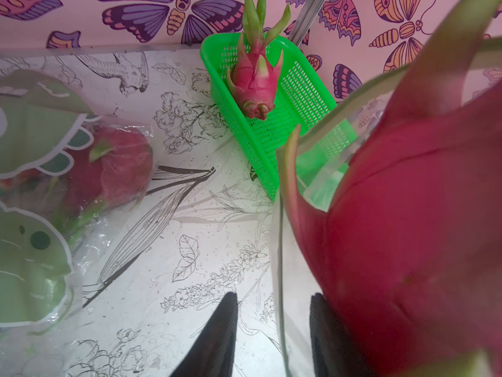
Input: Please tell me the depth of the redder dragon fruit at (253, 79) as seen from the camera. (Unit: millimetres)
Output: 413 mm
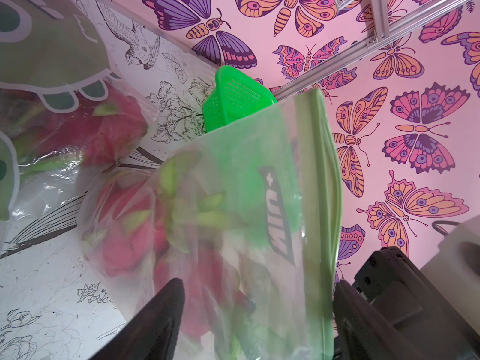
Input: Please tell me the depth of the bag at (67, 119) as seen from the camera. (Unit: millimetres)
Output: 198 mm
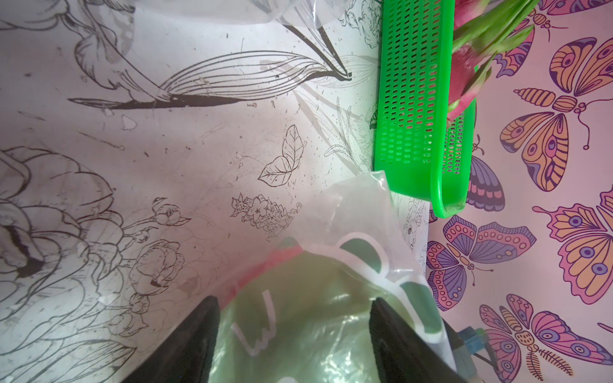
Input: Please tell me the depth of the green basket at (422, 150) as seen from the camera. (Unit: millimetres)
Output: 267 mm
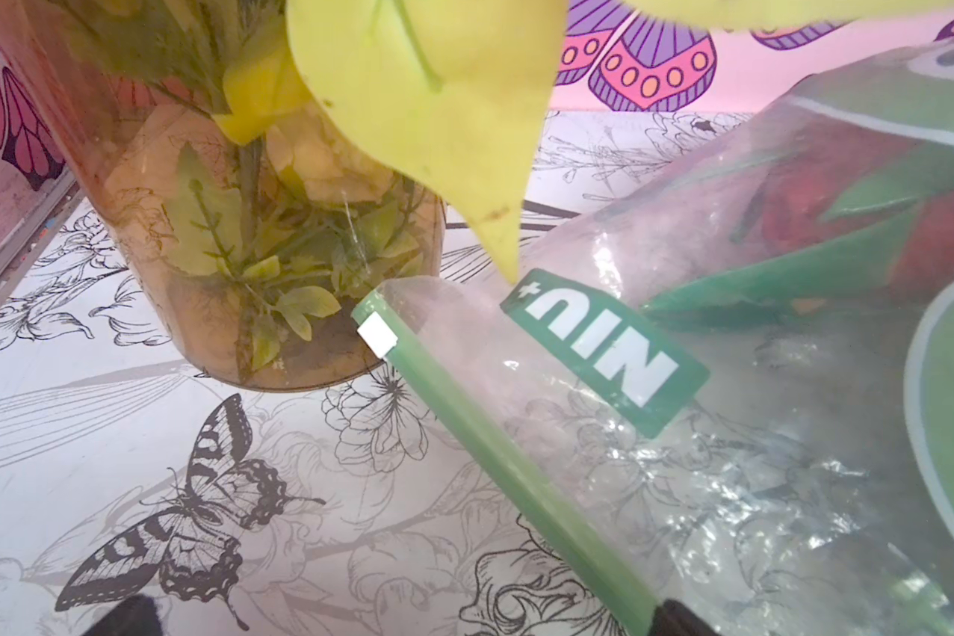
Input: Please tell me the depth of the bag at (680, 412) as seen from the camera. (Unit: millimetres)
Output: 140 mm
